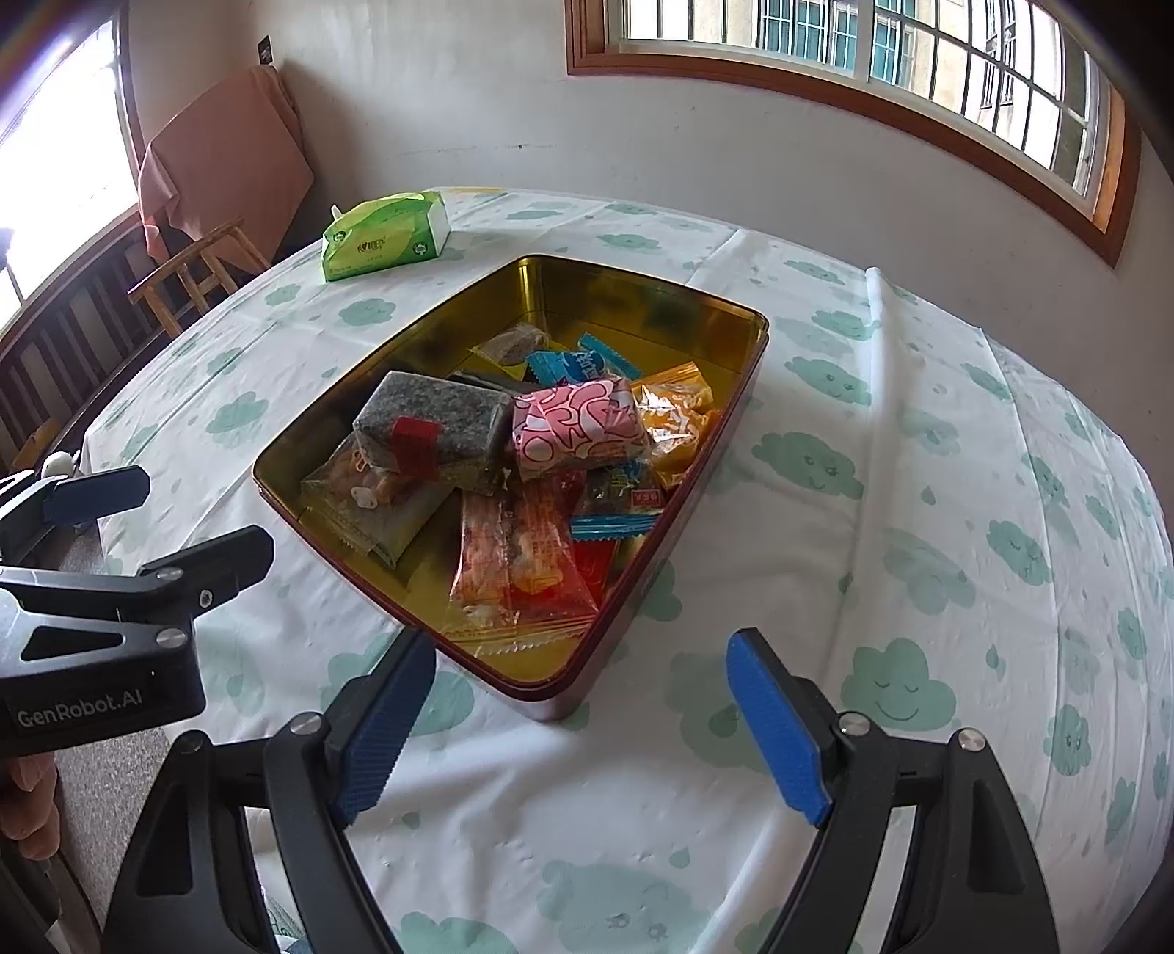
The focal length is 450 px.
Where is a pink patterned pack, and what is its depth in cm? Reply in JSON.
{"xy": [580, 423], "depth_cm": 16.3}
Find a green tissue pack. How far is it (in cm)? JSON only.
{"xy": [386, 235], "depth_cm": 37.0}
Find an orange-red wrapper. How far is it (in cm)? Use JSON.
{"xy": [514, 558], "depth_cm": 16.1}
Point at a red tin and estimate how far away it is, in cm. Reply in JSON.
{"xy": [382, 353], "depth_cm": 21.8}
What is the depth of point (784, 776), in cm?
7.4
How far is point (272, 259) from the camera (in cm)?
152.7
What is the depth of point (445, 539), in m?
0.203
